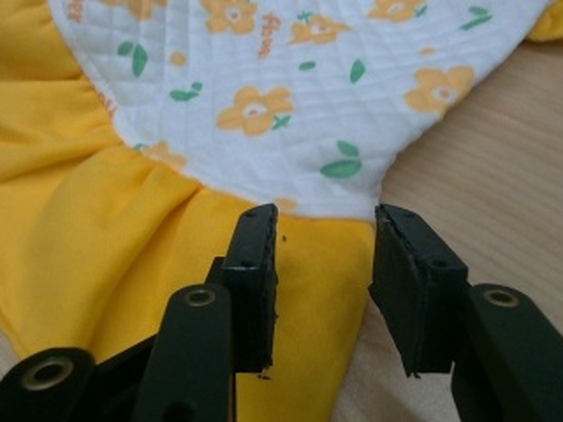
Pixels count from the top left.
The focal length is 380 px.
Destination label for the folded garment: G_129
### In terms of distance from the camera, does pixel (x=284, y=231) exceed pixel (x=477, y=23)?
No.

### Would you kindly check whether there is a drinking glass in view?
No, there is no drinking glass in view.

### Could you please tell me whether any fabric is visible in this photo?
Yes, there is.

### Please estimate how far pixel (x=25, y=305) lies from the yellow hem at (x=317, y=264). Reply in plain English.
The distance from pixel (x=25, y=305) to the yellow hem at (x=317, y=264) is 9.7 centimetres.

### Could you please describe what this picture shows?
Two black gripper fingers are positioned over a piece of yellow and white cloth with a flower print, lying on a light wood-grain surface.

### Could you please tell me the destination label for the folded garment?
G_129

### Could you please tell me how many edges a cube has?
Twelve edges

### is the yellow hem at (x=317, y=264) nearer to camera compared to pixel (x=454, y=127)
Yes.

